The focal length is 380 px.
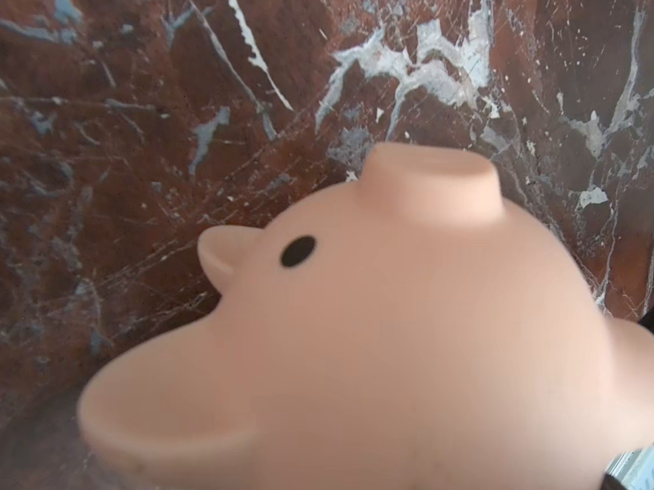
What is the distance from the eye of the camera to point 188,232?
0.435ft

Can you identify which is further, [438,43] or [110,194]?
[438,43]

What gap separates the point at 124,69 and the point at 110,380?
0.266ft

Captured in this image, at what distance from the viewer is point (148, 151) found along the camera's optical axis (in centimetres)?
12.7

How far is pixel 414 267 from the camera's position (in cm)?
6.7

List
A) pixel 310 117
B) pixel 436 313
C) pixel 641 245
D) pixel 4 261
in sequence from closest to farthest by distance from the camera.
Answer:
pixel 436 313
pixel 4 261
pixel 310 117
pixel 641 245

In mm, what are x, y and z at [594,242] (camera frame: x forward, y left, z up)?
(206, -162, 2)

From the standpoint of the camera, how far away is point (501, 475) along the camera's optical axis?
5.9 cm

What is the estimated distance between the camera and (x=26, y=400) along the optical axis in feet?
0.409

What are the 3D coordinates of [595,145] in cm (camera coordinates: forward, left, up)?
(19.5, -15.1, 5.4)

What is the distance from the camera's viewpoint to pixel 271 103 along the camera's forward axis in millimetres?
136

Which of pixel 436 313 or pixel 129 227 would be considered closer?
pixel 436 313

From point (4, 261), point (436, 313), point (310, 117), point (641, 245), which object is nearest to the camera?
point (436, 313)

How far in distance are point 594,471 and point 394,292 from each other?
0.173ft

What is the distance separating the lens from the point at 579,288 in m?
0.069

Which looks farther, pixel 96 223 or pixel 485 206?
pixel 96 223

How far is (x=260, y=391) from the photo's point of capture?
0.070 m

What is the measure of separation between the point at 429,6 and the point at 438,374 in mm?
140

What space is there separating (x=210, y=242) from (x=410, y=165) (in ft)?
0.214

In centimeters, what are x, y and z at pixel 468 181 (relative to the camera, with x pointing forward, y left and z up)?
(7.1, -2.7, 1.1)

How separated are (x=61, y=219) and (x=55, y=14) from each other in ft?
0.155

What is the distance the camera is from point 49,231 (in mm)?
122

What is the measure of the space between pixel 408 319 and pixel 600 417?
4.3cm
